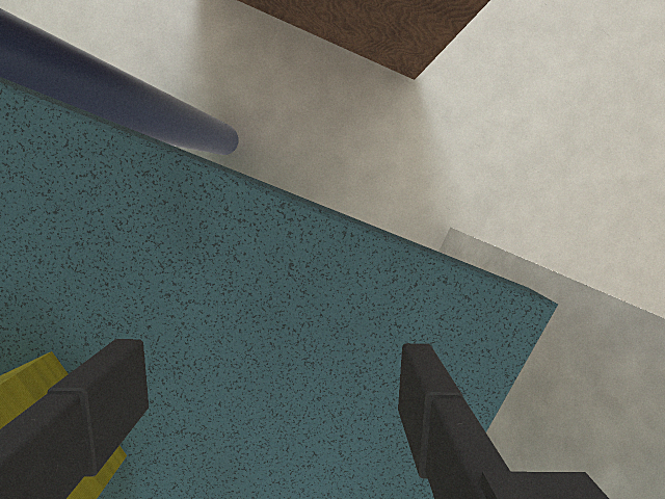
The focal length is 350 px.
How much depth separates the surface at (563, 298) from the surface at (523, 187), in cm? Round it. Just the number.

52

Give me the direct distance from the surface at (627, 38) to the surface at (263, 137). I need it in cm. Round it. Just the number.

108

Tell me the distance from the viewpoint to the surface at (240, 390). I need it in cm. Round it. Just the number.

18

Identify the one closer to the camera: the surface at (263, 137) or the surface at (236, 303).

surface at (236, 303)

Compute the depth of the surface at (627, 38) in camera coordinates. I need it in cm. Round it. Just the number.

99

what is distance of the surface at (614, 157) to the camera
I need it in cm. Round it. Just the number.

106

